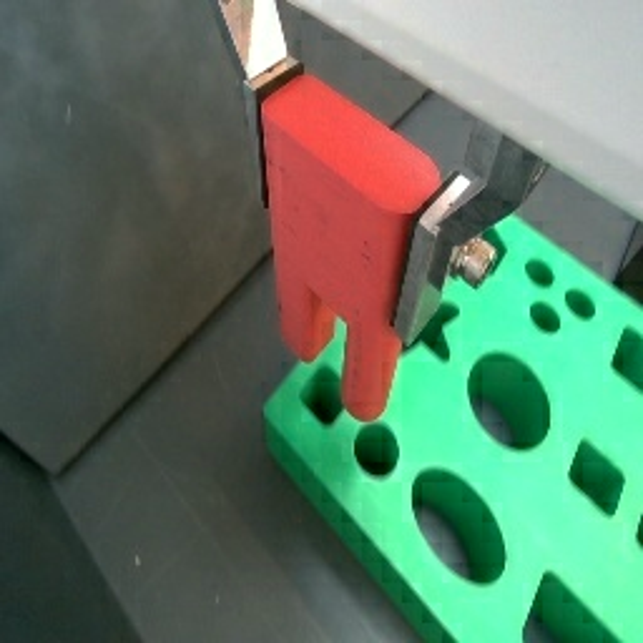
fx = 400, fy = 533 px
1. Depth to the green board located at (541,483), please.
8.9 in
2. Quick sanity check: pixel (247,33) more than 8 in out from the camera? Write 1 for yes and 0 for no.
0
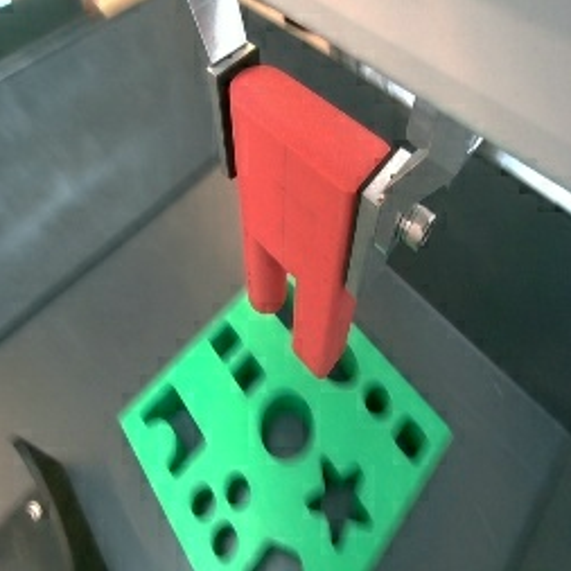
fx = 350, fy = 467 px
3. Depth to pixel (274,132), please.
4.8 in
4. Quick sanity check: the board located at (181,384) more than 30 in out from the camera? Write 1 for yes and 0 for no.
0
